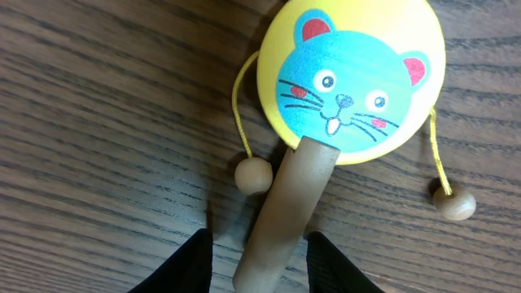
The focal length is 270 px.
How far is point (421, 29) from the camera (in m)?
0.063
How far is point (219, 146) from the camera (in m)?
0.089
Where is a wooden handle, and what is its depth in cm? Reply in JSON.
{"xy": [308, 163], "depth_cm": 7.5}
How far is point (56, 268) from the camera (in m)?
0.108
